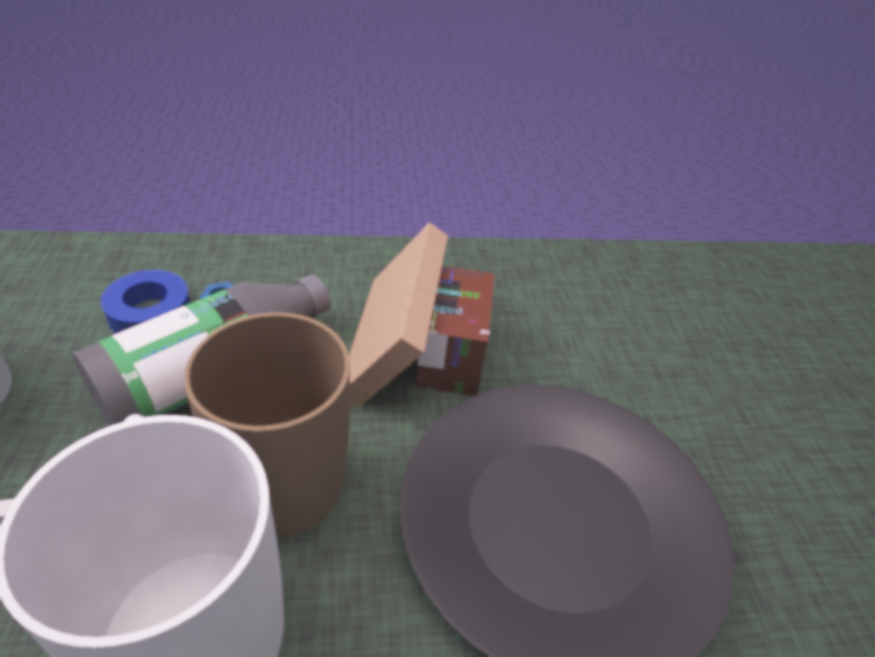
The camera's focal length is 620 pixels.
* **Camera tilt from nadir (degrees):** 47 degrees
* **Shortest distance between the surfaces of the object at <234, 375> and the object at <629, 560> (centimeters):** 3.5 centimetres
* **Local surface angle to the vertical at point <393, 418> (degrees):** 90 degrees
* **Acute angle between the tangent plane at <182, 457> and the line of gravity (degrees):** 0 degrees
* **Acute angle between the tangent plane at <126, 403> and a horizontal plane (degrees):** 69 degrees
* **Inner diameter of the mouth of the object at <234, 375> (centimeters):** 7.5 centimetres
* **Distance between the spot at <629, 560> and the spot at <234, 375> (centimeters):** 25.0 centimetres
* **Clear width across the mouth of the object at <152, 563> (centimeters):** 8.9 centimetres
